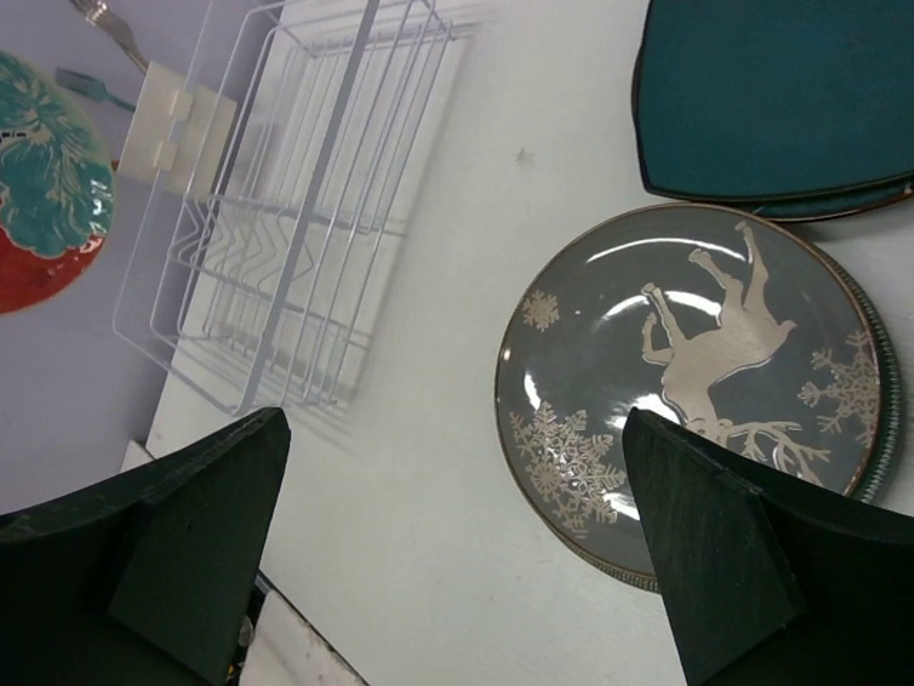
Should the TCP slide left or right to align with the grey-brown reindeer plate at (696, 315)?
right

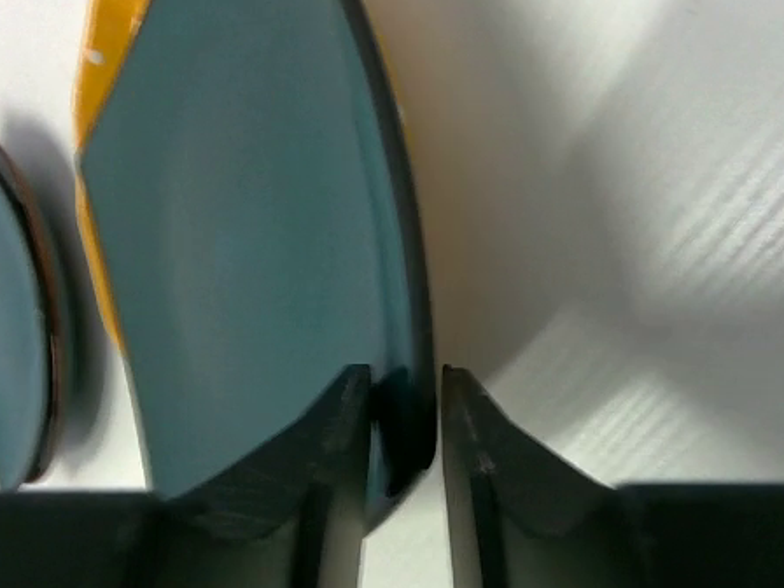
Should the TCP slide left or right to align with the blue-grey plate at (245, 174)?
left

